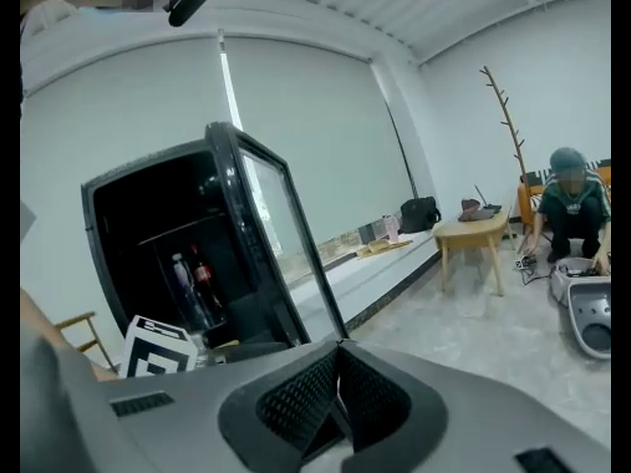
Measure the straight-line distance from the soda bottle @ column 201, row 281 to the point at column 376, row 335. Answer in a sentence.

The real-world distance between the soda bottle @ column 201, row 281 and the point at column 376, row 335 is approximately 1.002 m.

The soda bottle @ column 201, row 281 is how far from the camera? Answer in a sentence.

Measured from the camera, the soda bottle @ column 201, row 281 is 0.594 m away.

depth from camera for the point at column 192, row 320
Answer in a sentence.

The point at column 192, row 320 sits 0.598 m from the camera.

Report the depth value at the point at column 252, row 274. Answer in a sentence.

Judging by eye, the point at column 252, row 274 is 0.408 m from the camera.

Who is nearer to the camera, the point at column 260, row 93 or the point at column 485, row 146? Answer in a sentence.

Of the point at column 260, row 93 and the point at column 485, row 146, the shallower in depth is the point at column 260, row 93.

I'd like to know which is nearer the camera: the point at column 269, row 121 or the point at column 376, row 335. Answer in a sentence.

The nearer to the camera, of the point at column 269, row 121 and the point at column 376, row 335, is the point at column 376, row 335.

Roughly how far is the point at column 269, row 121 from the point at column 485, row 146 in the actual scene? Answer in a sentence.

distance from the point at column 269, row 121 to the point at column 485, row 146 is roughly 2.776 m

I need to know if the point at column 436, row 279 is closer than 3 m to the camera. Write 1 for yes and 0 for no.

1

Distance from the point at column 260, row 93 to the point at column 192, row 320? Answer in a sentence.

The distance from the point at column 192, row 320 to the point at column 260, row 93 is 1.511 m.

